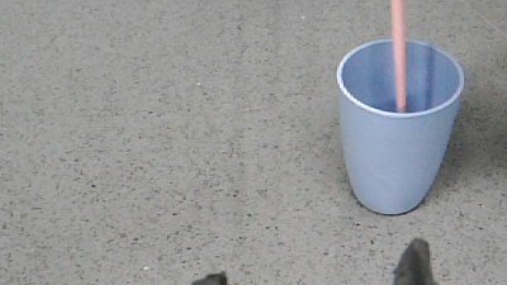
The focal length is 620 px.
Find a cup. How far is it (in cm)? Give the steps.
Pixel: (394, 150)
Edge pixels: (340, 126), (453, 126)
Size in pixels = 453 - 340 = 113 px
Real size ≈ 7.0 cm
Depth = focal length * real size / size in pixels = 620 * 7.0 / 113 = 38.4 cm
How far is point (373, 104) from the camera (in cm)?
43.3
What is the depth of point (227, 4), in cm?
64.0
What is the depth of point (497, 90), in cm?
53.7
